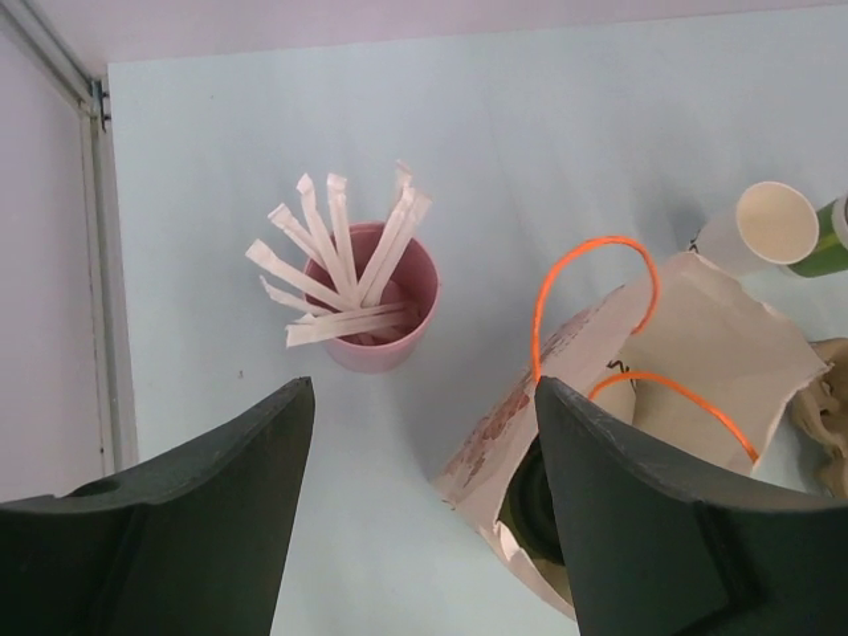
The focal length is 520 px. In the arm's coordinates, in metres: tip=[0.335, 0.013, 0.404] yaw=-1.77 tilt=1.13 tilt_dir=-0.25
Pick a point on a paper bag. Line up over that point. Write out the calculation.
Paper bag: at (710, 338)
Where the gripper would land: (389, 432)
Error right in the picture ≈ 0.223 m
Error up in the picture ≈ 0.056 m
Picture right, in the arm's axes = (cos(yaw), sin(yaw)) = (cos(-1.77), sin(-1.77)) = (-0.198, -0.980)
Picture up, in the arm's axes = (-sin(yaw), cos(yaw)) = (0.980, -0.198)
Move = error right × picture right + error up × picture up = 0.223 × (-0.198, -0.980) + 0.056 × (0.980, -0.198) = (0.011, -0.230) m
New position = tip + move = (0.335, 0.013) + (0.011, -0.230) = (0.346, -0.217) m
Distance to move = √(0.011² + (-0.230)²) = 0.230 m
Lined up before the move (within 0.02 m)? 0.230 ≥ 0.02, so no
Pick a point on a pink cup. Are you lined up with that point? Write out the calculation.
Pink cup: at (414, 284)
Where the gripper would land: (389, 432)
Error right in the picture ≈ 0.020 m
Error up in the picture ≈ 0.134 m
Picture right, in the arm's axes = (cos(yaw), sin(yaw)) = (cos(-1.77), sin(-1.77)) = (-0.198, -0.980)
Picture up, in the arm's axes = (-sin(yaw), cos(yaw)) = (0.980, -0.198)
Move = error right × picture right + error up × picture up = 0.020 × (-0.198, -0.980) + 0.134 × (0.980, -0.198) = (0.127, -0.046) m
New position = tip + move = (0.335, 0.013) + (0.127, -0.046) = (0.462, -0.033) m
Distance to move = √(0.127² + (-0.046)²) = 0.135 m
Lined up (within 0.02 m)? 0.135 ≥ 0.02, so no
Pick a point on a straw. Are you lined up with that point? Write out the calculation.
Straw: at (260, 252)
Where the gripper would land: (389, 432)
Error right in the picture ≈ -0.093 m
Error up in the picture ≈ 0.112 m
Picture right, in the arm's axes = (cos(yaw), sin(yaw)) = (cos(-1.77), sin(-1.77)) = (-0.198, -0.980)
Picture up, in the arm's axes = (-sin(yaw), cos(yaw)) = (0.980, -0.198)
Move = error right × picture right + error up × picture up = -0.093 × (-0.198, -0.980) + 0.112 × (0.980, -0.198) = (0.128, 0.069) m
New position = tip + move = (0.335, 0.013) + (0.128, 0.069) = (0.463, 0.082) m
Distance to move = √(0.128² + 0.069²) = 0.145 m
Lined up (within 0.02 m)? 0.145 ≥ 0.02, so no
